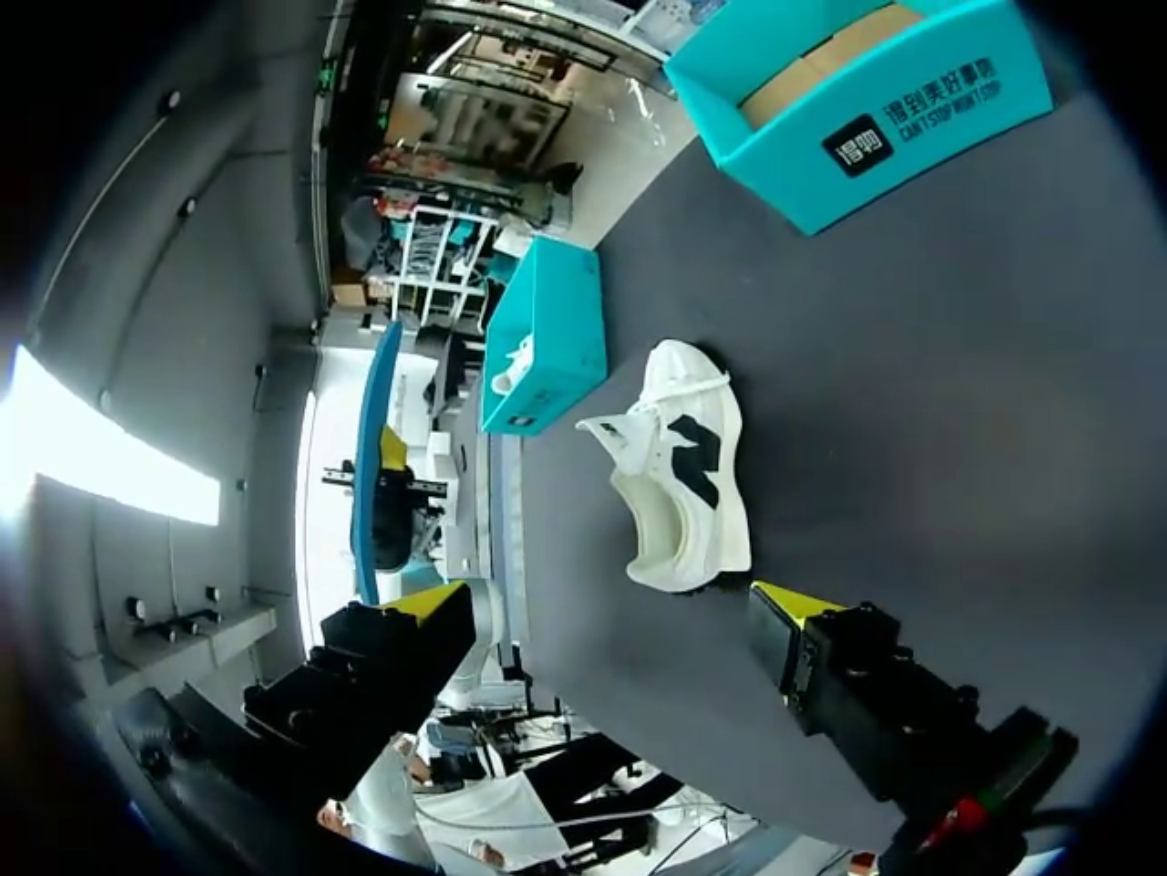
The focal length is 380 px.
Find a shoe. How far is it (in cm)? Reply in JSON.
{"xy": [684, 486], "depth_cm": 36.0}
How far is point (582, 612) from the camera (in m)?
0.686
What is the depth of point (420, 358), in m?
4.667
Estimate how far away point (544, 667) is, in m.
0.846
